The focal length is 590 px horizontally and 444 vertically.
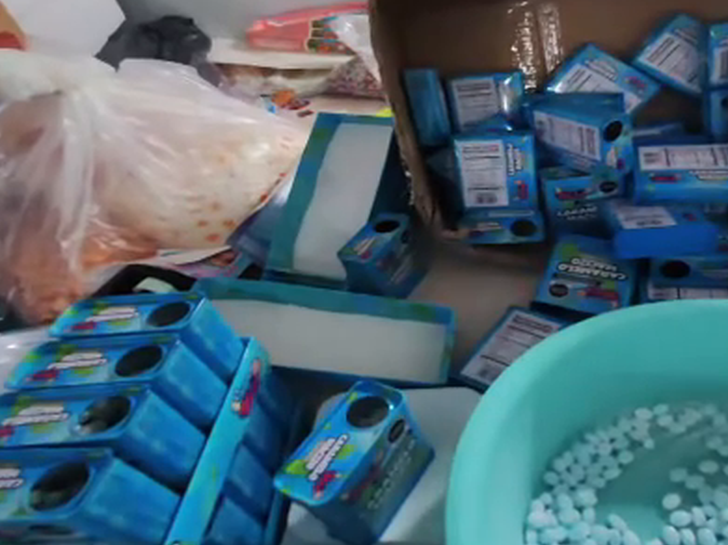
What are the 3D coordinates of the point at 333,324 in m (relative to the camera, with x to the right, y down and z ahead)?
(-0.023, 0.057, 0.534)

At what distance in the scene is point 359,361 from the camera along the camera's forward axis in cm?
53.7

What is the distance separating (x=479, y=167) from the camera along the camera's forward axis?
53.9 cm

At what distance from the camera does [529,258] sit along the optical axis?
548mm

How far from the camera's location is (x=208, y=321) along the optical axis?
0.365 meters

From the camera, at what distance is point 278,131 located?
29.37 inches

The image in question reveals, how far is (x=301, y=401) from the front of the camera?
1.548 ft

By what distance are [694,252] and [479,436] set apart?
26.9cm

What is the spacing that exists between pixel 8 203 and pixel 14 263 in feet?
0.254

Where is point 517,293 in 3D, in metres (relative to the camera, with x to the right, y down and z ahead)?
(0.144, 0.026, 0.544)

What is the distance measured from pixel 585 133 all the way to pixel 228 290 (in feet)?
1.158

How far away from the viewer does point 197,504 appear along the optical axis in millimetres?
343

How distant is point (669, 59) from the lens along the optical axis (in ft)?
1.686

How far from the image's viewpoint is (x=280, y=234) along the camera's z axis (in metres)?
0.604

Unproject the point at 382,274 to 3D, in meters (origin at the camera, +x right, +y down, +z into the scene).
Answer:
(0.019, 0.001, 0.532)
